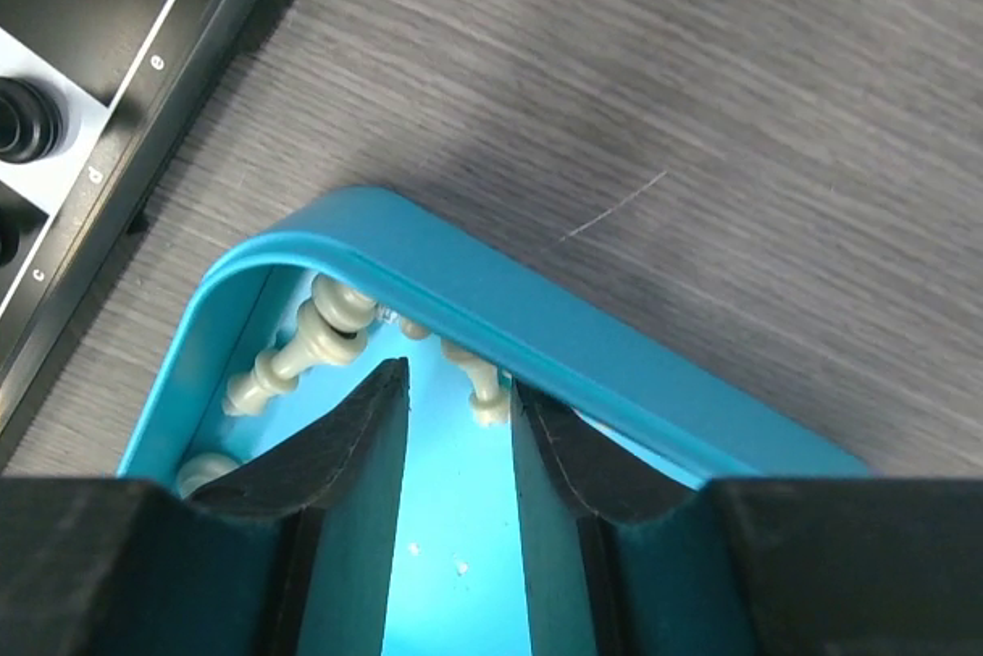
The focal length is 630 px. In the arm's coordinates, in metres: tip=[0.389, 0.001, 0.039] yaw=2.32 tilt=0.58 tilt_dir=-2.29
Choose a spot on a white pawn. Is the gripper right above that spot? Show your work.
White pawn: at (489, 401)
Going straight down, the gripper lands at: (460, 358)
Error right in the picture ≈ 0.008 m
Error up in the picture ≈ -0.012 m
Picture right, in the arm's axes = (cos(yaw), sin(yaw)) = (cos(2.32), sin(2.32)) = (-0.681, 0.732)
Picture up, in the arm's axes = (-sin(yaw), cos(yaw)) = (-0.732, -0.681)
Move = error right · picture right + error up · picture up = 0.008 · (-0.681, 0.732) + (-0.012) · (-0.732, -0.681) = (0.003, 0.014) m
Target = tip + move = (0.389, 0.001) + (0.003, 0.014) = (0.392, 0.015) m
Length of the move = √(0.003² + 0.014²) = 0.014 m
Lined up (within 0.02 m)? 0.014 < 0.02, so yes
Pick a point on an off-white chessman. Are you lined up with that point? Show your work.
Off-white chessman: at (334, 317)
Going straight down, the gripper lands at: (460, 358)
Error right in the picture ≈ -0.029 m
Error up in the picture ≈ 0.013 m
Picture right, in the arm's axes = (cos(yaw), sin(yaw)) = (cos(2.32), sin(2.32)) = (-0.681, 0.732)
Picture up, in the arm's axes = (-sin(yaw), cos(yaw)) = (-0.732, -0.681)
Move = error right · picture right + error up · picture up = -0.029 · (-0.681, 0.732) + 0.013 · (-0.732, -0.681) = (0.010, -0.030) m
Target = tip + move = (0.389, 0.001) + (0.010, -0.030) = (0.399, -0.029) m
Length of the move = √(0.010² + (-0.030)²) = 0.032 m
Lined up (within 0.02 m)? 0.032 ≥ 0.02, so no
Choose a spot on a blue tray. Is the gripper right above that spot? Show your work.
Blue tray: at (457, 608)
Going straight down, the gripper lands at: (460, 358)
Error right in the picture ≈ -0.002 m
Error up in the picture ≈ -0.091 m
Picture right, in the arm's axes = (cos(yaw), sin(yaw)) = (cos(2.32), sin(2.32)) = (-0.681, 0.732)
Picture up, in the arm's axes = (-sin(yaw), cos(yaw)) = (-0.732, -0.681)
Move = error right · picture right + error up · picture up = -0.002 · (-0.681, 0.732) + (-0.091) · (-0.732, -0.681) = (0.068, 0.061) m
Target = tip + move = (0.389, 0.001) + (0.068, 0.061) = (0.457, 0.062) m
Length of the move = √(0.068² + 0.061²) = 0.091 m
Lined up (within 0.02 m)? 0.091 ≥ 0.02, so no
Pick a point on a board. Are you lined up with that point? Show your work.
Board: at (120, 13)
Going straight down, the gripper lands at: (460, 358)
Error right in the picture ≈ -0.074 m
Error up in the picture ≈ 0.079 m
Picture right, in the arm's axes = (cos(yaw), sin(yaw)) = (cos(2.32), sin(2.32)) = (-0.681, 0.732)
Picture up, in the arm's axes = (-sin(yaw), cos(yaw)) = (-0.732, -0.681)
Move = error right · picture right + error up · picture up = -0.074 · (-0.681, 0.732) + 0.079 · (-0.732, -0.681) = (-0.007, -0.108) m
Target = tip + move = (0.389, 0.001) + (-0.007, -0.108) = (0.382, -0.107) m
Length of the move = √((-0.007)² + (-0.108)²) = 0.108 m
Lined up (within 0.02 m)? 0.108 ≥ 0.02, so no
